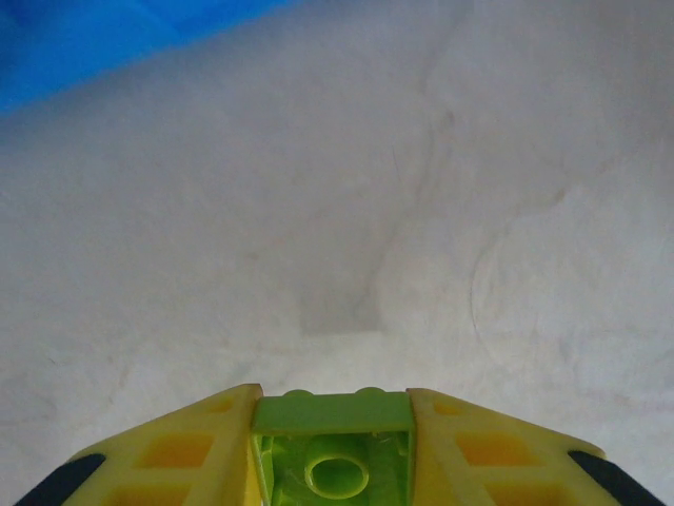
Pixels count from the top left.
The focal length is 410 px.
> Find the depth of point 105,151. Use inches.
6.5
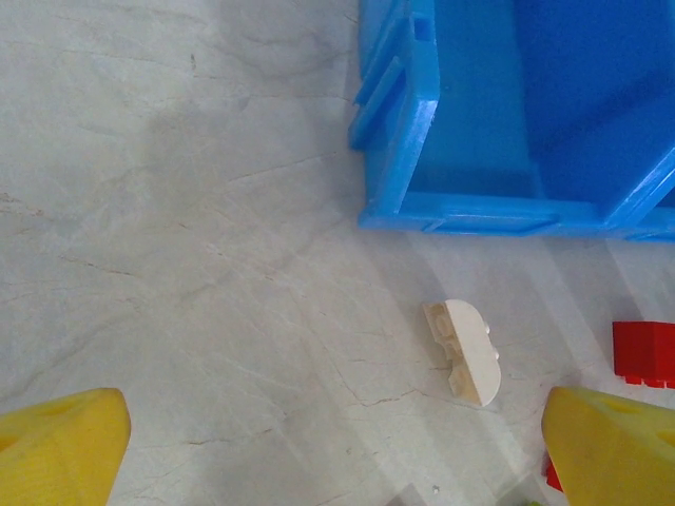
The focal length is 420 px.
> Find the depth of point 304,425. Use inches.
9.5
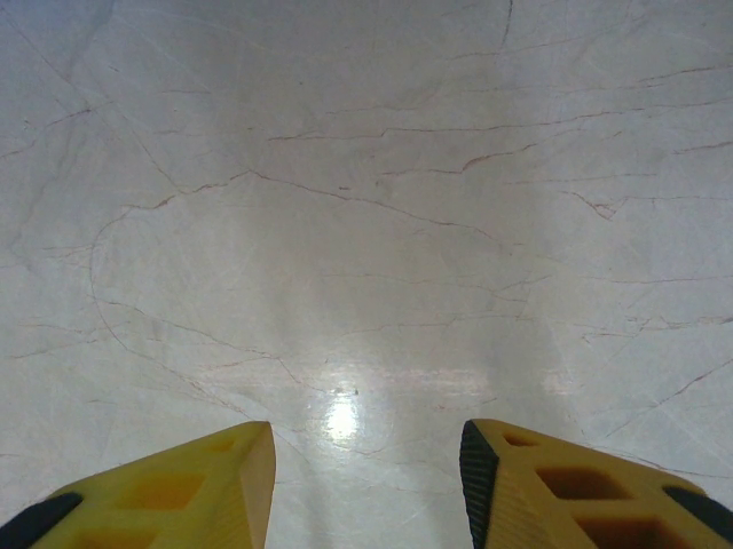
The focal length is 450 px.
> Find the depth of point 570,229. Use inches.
6.8
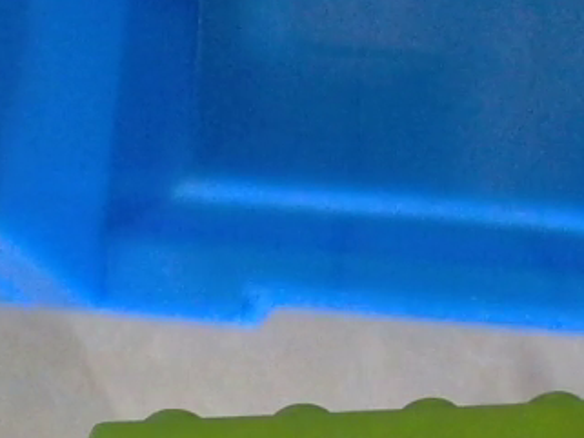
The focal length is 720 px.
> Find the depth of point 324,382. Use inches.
7.5
